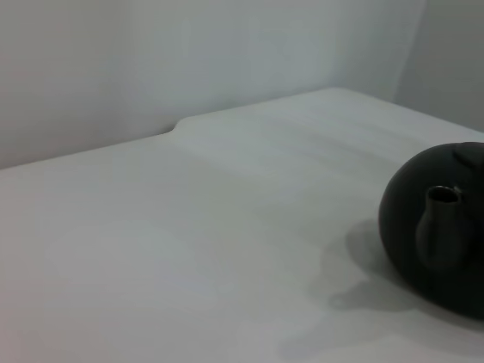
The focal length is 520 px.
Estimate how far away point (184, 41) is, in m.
0.501
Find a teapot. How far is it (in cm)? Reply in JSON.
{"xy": [431, 211], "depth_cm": 25.4}
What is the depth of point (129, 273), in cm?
30.7
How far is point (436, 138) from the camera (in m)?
0.634
